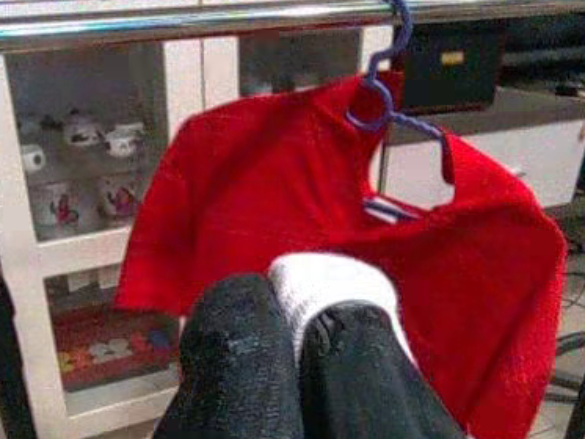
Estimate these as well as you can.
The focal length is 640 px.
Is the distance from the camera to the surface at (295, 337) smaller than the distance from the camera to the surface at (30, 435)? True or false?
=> true
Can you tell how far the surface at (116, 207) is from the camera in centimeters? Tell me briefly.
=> It's 104.6 cm away.
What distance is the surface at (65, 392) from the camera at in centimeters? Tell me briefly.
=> It's 114.5 cm away.
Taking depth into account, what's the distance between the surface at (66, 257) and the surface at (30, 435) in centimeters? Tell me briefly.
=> Roughly 53.6 cm in a straight line.
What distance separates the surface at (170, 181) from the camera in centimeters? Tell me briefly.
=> Somewhere near 56.8 cm.
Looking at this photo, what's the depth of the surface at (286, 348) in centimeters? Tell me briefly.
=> I'd estimate 7.3 cm.
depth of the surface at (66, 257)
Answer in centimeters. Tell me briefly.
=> Close to 99.9 cm.
